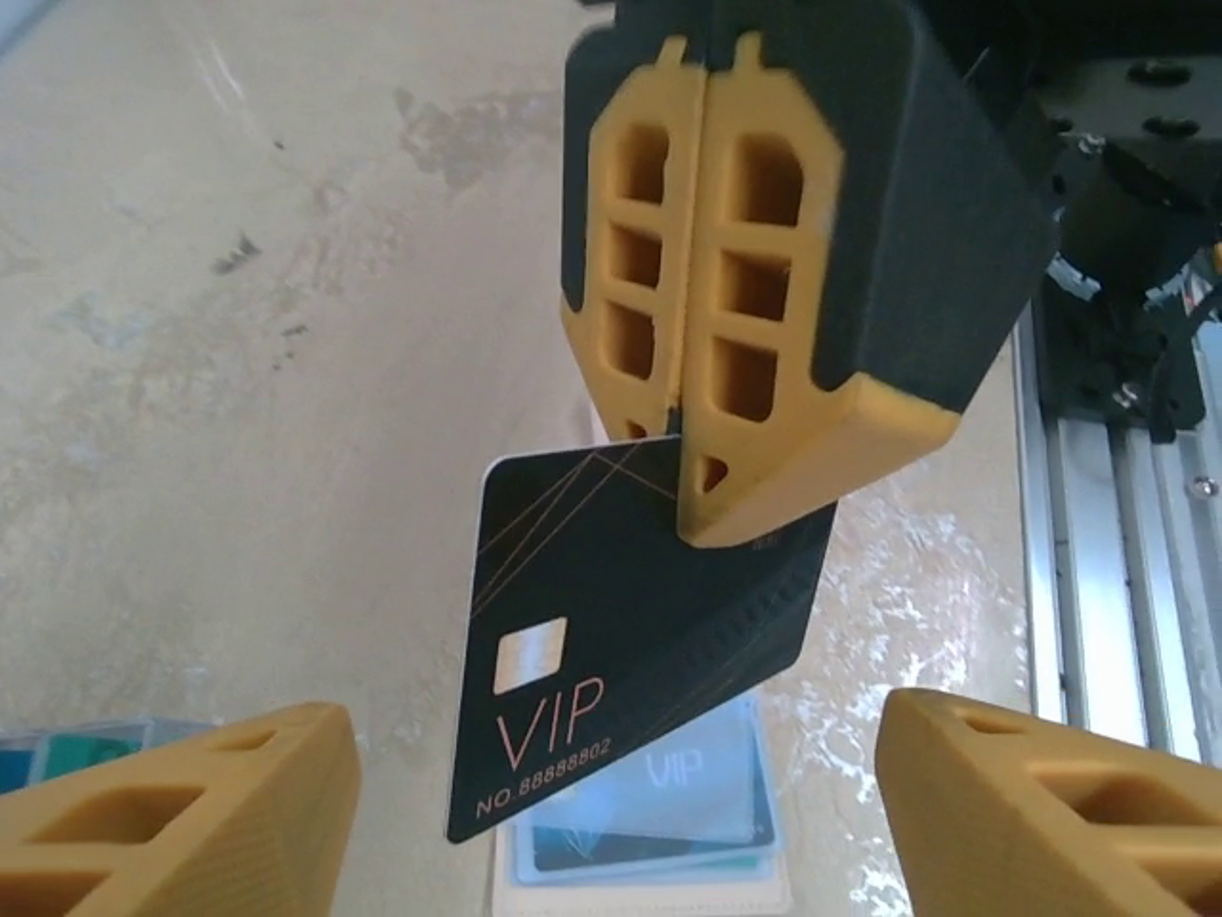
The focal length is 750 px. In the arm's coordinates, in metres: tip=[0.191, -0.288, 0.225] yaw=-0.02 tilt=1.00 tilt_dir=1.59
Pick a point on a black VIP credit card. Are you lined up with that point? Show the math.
Black VIP credit card: at (631, 633)
Where the gripper would land, going straight down: (617, 755)
Gap right in the picture ≈ 0.003 m
Gap up in the picture ≈ 0.015 m
Picture right, in the arm's axes = (cos(yaw), sin(yaw)) = (cos(-0.02), sin(-0.02)) = (1.000, -0.020)
Picture up, in the arm's axes = (-sin(yaw), cos(yaw)) = (0.020, 1.000)
Move = gap right × picture right + gap up × picture up = 0.003 × (1.000, -0.020) + 0.015 × (0.020, 1.000) = (0.003, 0.015) m
New position = tip + move = (0.191, -0.288) + (0.003, 0.015) = (0.194, -0.273) m
Distance to move = √(0.003² + 0.015²) = 0.015 m
Lined up (within 0.02 m)? 0.015 < 0.02, so yes
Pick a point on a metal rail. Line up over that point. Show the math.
Metal rail: at (1127, 554)
Where the gripper would land, going straight down: (617, 755)
Gap right in the picture ≈ 0.216 m
Gap up in the picture ≈ 0.113 m
Picture right, in the arm's axes = (cos(yaw), sin(yaw)) = (cos(-0.02), sin(-0.02)) = (1.000, -0.020)
Picture up, in the arm's axes = (-sin(yaw), cos(yaw)) = (0.020, 1.000)
Move = gap right × picture right + gap up × picture up = 0.216 × (1.000, -0.020) + 0.113 × (0.020, 1.000) = (0.218, 0.109) m
New position = tip + move = (0.191, -0.288) + (0.218, 0.109) = (0.409, -0.179) m
Distance to move = √(0.218² + 0.109²) = 0.244 m
Lined up to begin with (within 0.02 m)? 0.244 ≥ 0.02, so no
